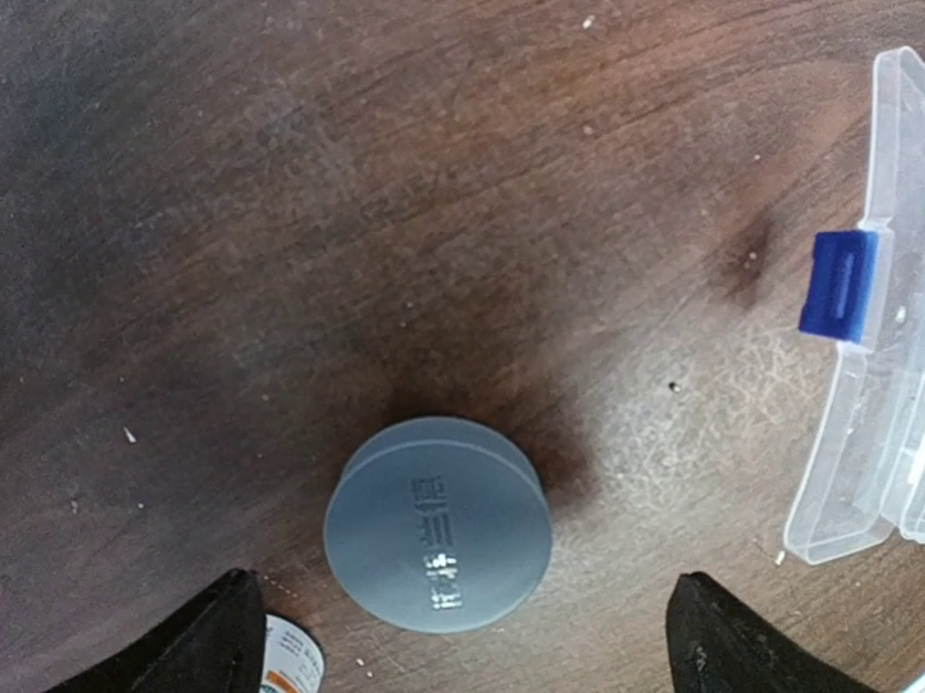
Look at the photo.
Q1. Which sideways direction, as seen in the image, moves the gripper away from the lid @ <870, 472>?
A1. Left

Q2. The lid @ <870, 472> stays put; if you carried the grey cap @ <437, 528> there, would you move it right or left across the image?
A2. Right

